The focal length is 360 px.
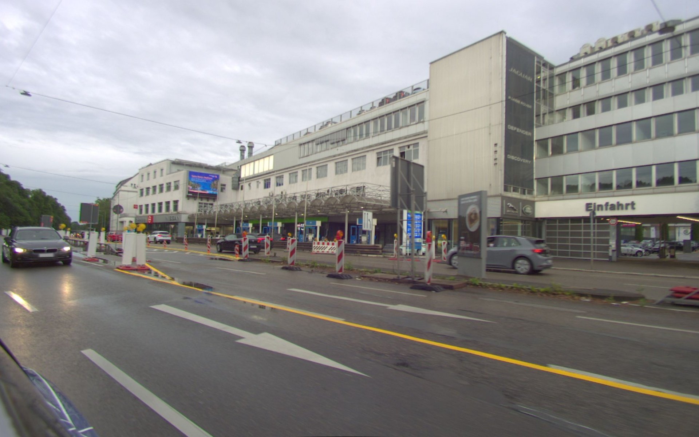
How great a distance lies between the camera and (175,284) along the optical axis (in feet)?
227

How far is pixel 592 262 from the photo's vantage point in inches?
717

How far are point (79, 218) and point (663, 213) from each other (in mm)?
46656

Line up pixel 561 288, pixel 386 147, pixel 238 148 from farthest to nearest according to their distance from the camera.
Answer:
pixel 238 148, pixel 386 147, pixel 561 288

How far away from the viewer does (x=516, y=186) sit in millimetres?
32525

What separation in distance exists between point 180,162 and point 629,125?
76.8 meters

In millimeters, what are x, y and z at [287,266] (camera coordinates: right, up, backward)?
(-2337, -1955, -15038)

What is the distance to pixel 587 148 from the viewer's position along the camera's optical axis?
3047 cm

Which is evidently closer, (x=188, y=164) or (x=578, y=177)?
(x=578, y=177)

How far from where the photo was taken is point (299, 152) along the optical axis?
57.9 meters

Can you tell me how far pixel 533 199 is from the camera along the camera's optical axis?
3356 centimetres

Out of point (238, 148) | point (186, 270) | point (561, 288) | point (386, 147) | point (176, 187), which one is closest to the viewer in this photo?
point (561, 288)

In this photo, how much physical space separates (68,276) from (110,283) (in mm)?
2630

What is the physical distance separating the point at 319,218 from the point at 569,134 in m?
31.1

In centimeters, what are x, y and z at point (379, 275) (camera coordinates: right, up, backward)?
(107, -171, -1104)

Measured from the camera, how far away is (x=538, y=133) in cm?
3356

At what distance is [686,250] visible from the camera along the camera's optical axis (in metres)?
61.4

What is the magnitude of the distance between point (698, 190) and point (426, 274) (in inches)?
1002

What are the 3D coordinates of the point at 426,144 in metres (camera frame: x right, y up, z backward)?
(8.48, 7.26, -37.23)

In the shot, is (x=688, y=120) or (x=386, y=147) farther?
(x=386, y=147)

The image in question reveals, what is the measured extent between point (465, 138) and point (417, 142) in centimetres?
609

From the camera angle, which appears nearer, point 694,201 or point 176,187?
point 694,201

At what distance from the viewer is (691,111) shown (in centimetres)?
2631
